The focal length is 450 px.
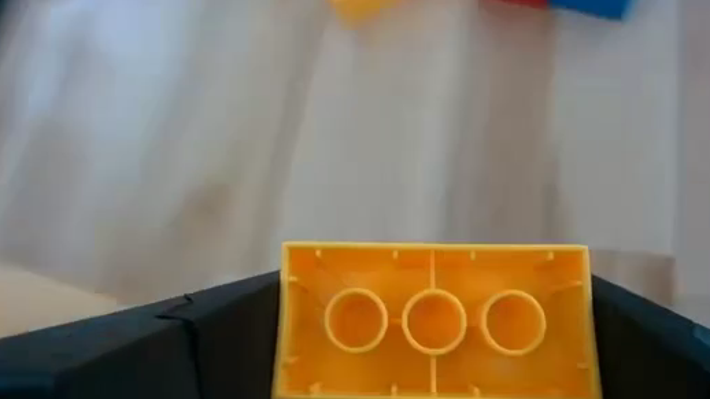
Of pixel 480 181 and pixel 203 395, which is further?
pixel 480 181

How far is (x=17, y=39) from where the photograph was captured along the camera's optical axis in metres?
0.307

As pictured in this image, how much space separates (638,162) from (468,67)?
76 mm

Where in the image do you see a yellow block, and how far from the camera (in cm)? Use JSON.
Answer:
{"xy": [435, 324], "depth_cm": 8.8}

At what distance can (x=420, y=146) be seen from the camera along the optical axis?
18.3cm

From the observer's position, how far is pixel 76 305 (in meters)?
0.215

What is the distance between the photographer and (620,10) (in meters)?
0.166

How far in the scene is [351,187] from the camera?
18.8 cm

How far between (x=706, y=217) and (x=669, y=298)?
3.0cm

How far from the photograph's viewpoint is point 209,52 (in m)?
0.243

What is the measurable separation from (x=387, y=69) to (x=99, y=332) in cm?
16.8

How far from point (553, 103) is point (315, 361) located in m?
0.135

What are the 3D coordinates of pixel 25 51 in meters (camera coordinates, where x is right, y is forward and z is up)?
(-0.210, 0.299, 0.094)

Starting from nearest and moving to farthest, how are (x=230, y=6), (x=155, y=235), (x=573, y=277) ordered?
(x=573, y=277)
(x=155, y=235)
(x=230, y=6)

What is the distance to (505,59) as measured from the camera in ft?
0.595

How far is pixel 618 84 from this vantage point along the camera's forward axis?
162mm

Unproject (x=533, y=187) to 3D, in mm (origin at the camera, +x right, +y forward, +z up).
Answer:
(67, 161, 5)

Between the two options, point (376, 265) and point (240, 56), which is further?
point (240, 56)
